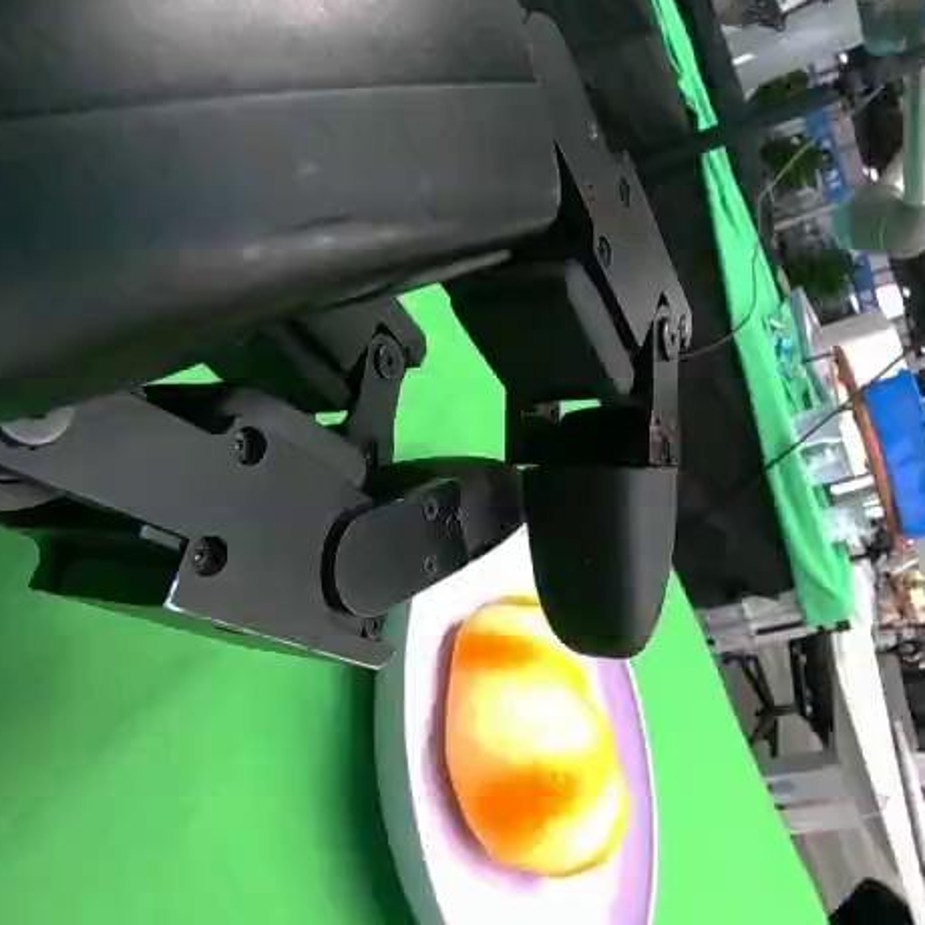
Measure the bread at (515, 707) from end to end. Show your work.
Real size ≈ 9.6 cm
Endpoints: (482, 608), (571, 873)
Apparent size = √((571 − 482)² + (873 − 608)²) = 280 px
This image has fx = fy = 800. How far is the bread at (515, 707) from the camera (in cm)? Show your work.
Distance = focal length × real size / apparent size = 800 × 9.6 / 280 = 27.4 cm
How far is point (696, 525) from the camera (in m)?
1.088
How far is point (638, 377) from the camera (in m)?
0.140
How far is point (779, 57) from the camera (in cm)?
156.8
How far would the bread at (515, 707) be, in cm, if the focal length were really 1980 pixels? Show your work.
Distance = focal length × real size / apparent size = 1980 × 9.6 / 280 = 67.9 cm
